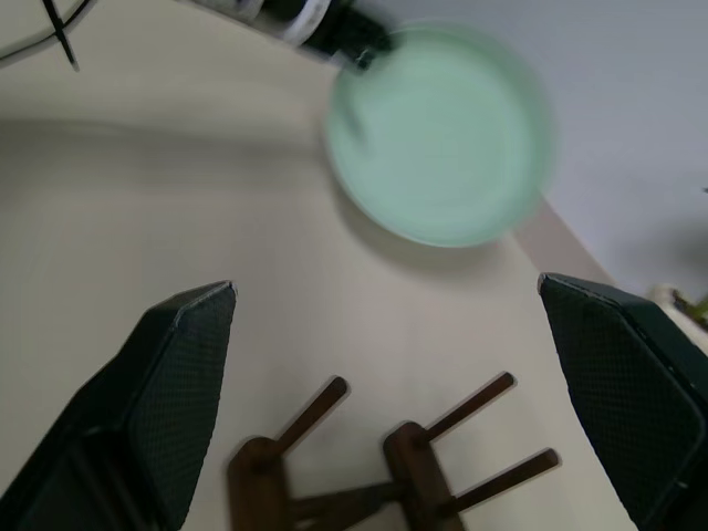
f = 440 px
(1) Point 621,487 is it farther from camera than point 362,115? Write 1 for yes and 0 for no.
Solution: 0
(2) Is point 368,141 in front of point 649,342, as seen from the camera? Write 1 for yes and 0 for no.
Solution: 0
(3) Determine whether point 371,77 or point 606,304 is closer to the camera.
Solution: point 606,304
(4) What's the camera's distance to point 435,64 in cm? Roughly is fine. Write numbers in words.
Solution: forty centimetres
(5) How distant is point 368,141 from point 649,342 in cm? Roughly is fine. Write numbers in words.
Solution: thirty-six centimetres
